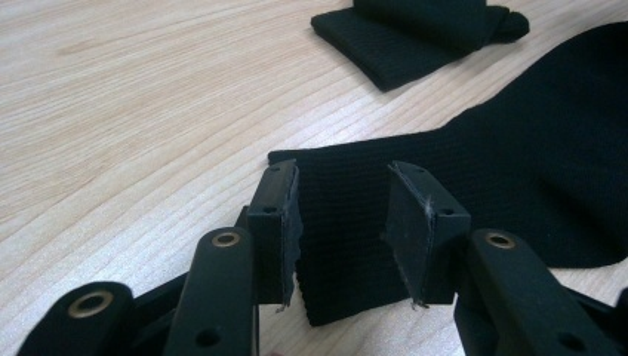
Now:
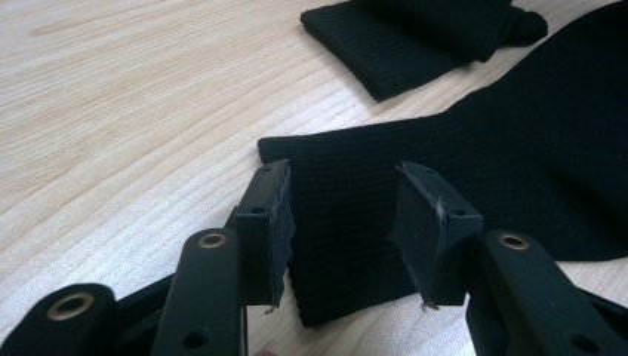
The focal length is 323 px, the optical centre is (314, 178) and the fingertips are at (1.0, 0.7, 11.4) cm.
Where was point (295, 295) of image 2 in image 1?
[302, 296]
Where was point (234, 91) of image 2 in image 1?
[246, 107]
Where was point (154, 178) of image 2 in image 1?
[172, 188]
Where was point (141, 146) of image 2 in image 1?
[159, 157]
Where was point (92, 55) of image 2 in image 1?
[114, 73]
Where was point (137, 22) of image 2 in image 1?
[154, 43]
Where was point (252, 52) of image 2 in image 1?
[262, 70]
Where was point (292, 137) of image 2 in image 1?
[300, 150]
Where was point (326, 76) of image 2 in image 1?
[332, 93]
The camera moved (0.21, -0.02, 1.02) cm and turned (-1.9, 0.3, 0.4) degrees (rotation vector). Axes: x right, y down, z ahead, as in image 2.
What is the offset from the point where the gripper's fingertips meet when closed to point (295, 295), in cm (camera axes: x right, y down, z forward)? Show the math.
In image 1: (302, 296)
Lens distortion: small
With the camera's turn undone = (302, 296) rotated by (1.9, -0.3, -0.4) degrees = (301, 284)
Disparity in y = 284 - 295 = -11 px
Pixels from centre = 284 - 178 = 106 px
Depth = (focal length * move down - pixels from centre * move ahead) / disparity = (323 * (-0.02) - 106 * 1.02) / (-11) = (-6.46 - 108.12) / (-11) = -114.58 / (-11) = 10.4 cm
Right of the camera = (x - centre x) * depth / focal length = (295 - 314) * 10.4 / 323 = -0.6 cm
Down from the camera = (y - centre y) * depth / focal length = (295 - 178) * 10.4 / 323 = 3.8 cm
From the fingertips = (right, down, depth) - fingertips = (-0.6, 3.8, 10.4) - (1.0, 0.7, 11.4) = (-1.6, 3.1, -1.0) cm
Would closing now pinch that exact spot? no
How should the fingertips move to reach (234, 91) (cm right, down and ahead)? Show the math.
In image 1: (246, 107)
Lens distortion: small
With the camera's turn undone = (246, 107) rotated by (1.9, -0.3, -0.4) degrees = (243, 96)
Disparity in x = 243 - 234 = 9 px, too small to triangulate
Estimated depth ≈ 16.0 cm
Right of the camera = (x - centre x) * depth / focal length = (234 - 314) * 16.0 / 323 = -4.0 cm
Down from the camera = (y - centre y) * depth / focal length = (91 - 178) * 16.0 / 323 = -4.3 cm
From the fingertips = (right, down, depth) - fingertips = (-4.0, -4.3, 16.0) - (1.0, 0.7, 11.4) = (-5.0, -5.0, 4.6) cm
Would closing now pinch that exact spot? no
